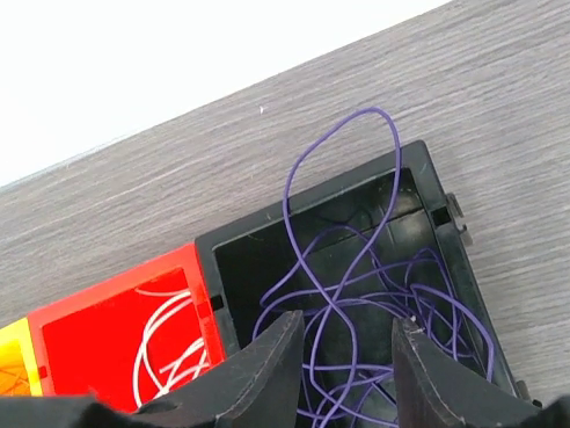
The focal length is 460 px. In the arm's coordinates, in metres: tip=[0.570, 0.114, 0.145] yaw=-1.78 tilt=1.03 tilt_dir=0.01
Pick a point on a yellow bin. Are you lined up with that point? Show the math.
Yellow bin: at (8, 357)
Going straight down, the gripper lands at: (418, 327)
Gap right in the picture ≈ -0.255 m
Gap up in the picture ≈ -0.022 m
Picture right, in the arm's axes = (cos(yaw), sin(yaw)) = (cos(-1.78), sin(-1.78)) = (-0.208, -0.978)
Picture up, in the arm's axes = (-sin(yaw), cos(yaw)) = (0.978, -0.208)
Move = gap right · picture right + gap up · picture up = -0.255 · (-0.208, -0.978) + (-0.022) · (0.978, -0.208) = (0.032, 0.254) m
Target = tip + move = (0.570, 0.114) + (0.032, 0.254) = (0.602, 0.368) m
Distance to move = √(0.032² + 0.254²) = 0.256 m
Lined up (within 0.02 m)? 0.256 ≥ 0.02, so no
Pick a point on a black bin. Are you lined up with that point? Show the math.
Black bin: at (248, 255)
Going straight down, the gripper lands at: (418, 327)
Gap right in the picture ≈ -0.073 m
Gap up in the picture ≈ 0.035 m
Picture right, in the arm's axes = (cos(yaw), sin(yaw)) = (cos(-1.78), sin(-1.78)) = (-0.208, -0.978)
Picture up, in the arm's axes = (-sin(yaw), cos(yaw)) = (0.978, -0.208)
Move = gap right · picture right + gap up · picture up = -0.073 · (-0.208, -0.978) + 0.035 · (0.978, -0.208) = (0.049, 0.064) m
Target = tip + move = (0.570, 0.114) + (0.049, 0.064) = (0.619, 0.178) m
Distance to move = √(0.049² + 0.064²) = 0.081 m
Lined up (within 0.02 m)? 0.081 ≥ 0.02, so no
